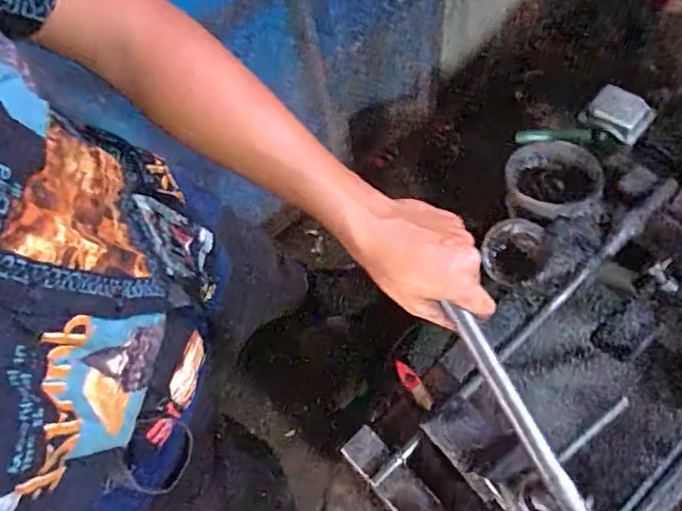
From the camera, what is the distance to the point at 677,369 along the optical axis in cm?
69.3

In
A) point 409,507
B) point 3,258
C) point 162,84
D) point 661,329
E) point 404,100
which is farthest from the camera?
point 404,100

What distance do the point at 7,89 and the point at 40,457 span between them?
0.625 feet

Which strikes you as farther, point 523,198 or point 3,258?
point 523,198

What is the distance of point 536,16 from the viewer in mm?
1386

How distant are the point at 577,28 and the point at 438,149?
0.450 meters

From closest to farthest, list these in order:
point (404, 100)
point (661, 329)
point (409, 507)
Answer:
1. point (409, 507)
2. point (661, 329)
3. point (404, 100)

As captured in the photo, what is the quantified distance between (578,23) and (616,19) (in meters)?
0.129

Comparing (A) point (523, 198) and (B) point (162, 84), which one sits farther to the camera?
(A) point (523, 198)

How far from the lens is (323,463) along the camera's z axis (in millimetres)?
1262

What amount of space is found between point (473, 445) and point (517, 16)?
120.0 centimetres

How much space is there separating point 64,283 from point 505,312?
57.8cm

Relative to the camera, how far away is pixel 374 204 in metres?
0.436

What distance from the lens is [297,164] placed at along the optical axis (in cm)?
41.9

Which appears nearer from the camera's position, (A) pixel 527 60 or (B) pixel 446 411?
(B) pixel 446 411

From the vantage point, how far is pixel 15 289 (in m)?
0.284

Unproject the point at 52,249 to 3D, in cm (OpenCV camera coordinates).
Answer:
(-15.2, -0.3, 30.1)

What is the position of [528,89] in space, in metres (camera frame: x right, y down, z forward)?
(0.498, -0.441, 1.461)

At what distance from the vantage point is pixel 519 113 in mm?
1474

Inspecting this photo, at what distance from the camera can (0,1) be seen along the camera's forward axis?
30.6 cm

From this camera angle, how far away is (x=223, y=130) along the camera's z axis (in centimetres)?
40.8

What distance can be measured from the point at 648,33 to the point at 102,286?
4.983ft

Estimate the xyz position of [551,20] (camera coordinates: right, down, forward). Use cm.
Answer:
(53.0, -59.0, 138.4)
